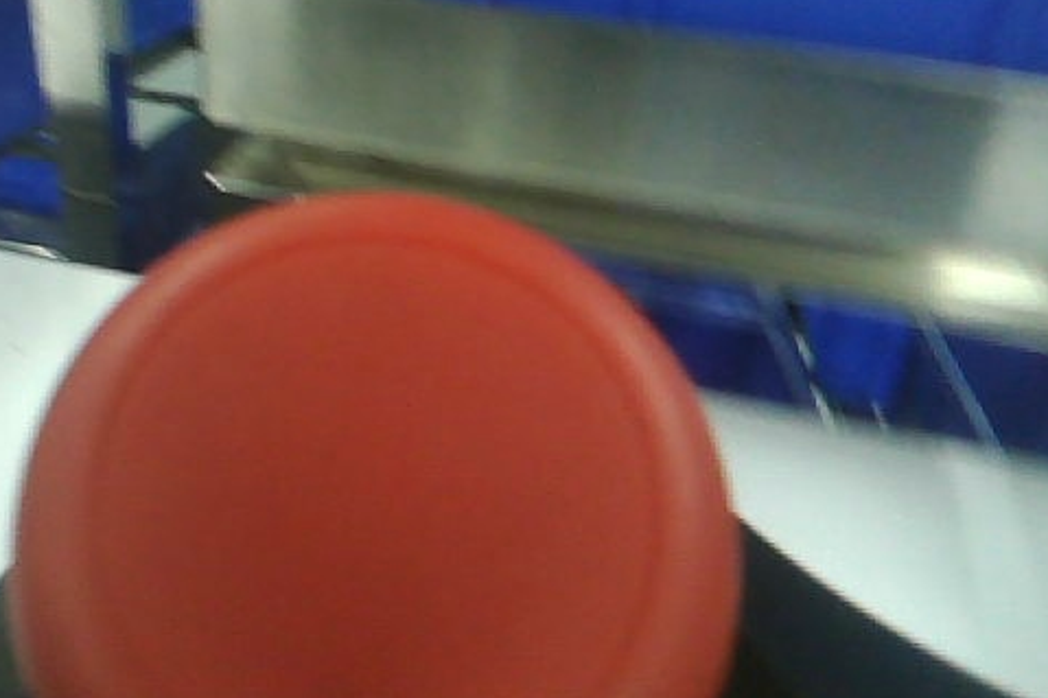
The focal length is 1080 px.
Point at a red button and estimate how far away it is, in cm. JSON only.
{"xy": [375, 506], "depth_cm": 6.9}
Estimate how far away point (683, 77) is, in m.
0.44
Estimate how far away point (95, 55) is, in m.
0.62
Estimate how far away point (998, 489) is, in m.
0.48
